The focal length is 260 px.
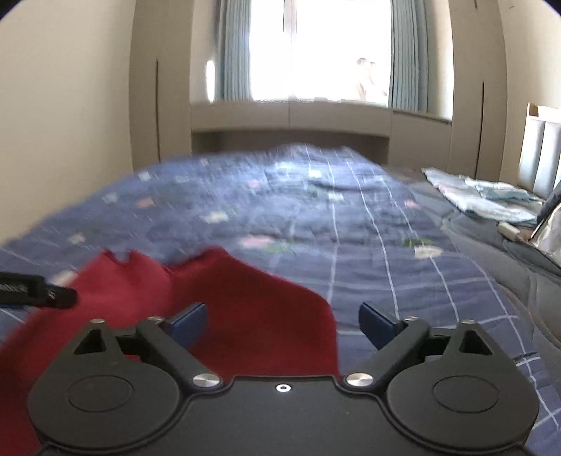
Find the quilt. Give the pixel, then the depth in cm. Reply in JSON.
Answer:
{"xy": [333, 225], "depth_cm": 42.9}

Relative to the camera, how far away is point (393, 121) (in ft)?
4.950

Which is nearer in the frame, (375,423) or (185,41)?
(375,423)

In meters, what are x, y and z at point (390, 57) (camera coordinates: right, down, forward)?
(0.887, -1.539, 1.674)

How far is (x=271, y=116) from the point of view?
159.6cm

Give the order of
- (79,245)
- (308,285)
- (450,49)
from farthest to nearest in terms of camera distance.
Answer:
1. (450,49)
2. (79,245)
3. (308,285)

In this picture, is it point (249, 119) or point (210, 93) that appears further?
point (210, 93)

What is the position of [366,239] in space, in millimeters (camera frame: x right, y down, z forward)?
(124, -2, 382)

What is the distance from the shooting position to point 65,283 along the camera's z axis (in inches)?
10.28

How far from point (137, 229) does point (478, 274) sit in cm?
55.0

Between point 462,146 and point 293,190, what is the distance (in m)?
1.644

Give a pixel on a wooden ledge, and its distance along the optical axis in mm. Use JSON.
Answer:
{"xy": [291, 116], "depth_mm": 1581}

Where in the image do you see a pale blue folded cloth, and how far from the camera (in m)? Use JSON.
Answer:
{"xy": [484, 200], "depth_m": 0.702}

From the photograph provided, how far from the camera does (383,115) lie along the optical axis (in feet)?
4.927

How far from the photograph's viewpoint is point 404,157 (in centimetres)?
159.7

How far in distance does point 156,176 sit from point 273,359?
0.874 meters

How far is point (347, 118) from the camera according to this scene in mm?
1542

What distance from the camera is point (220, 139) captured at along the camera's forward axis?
1923 millimetres

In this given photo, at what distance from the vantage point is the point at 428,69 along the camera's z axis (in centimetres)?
161.5

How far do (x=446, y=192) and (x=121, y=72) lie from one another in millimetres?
2170

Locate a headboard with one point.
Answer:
[540, 147]
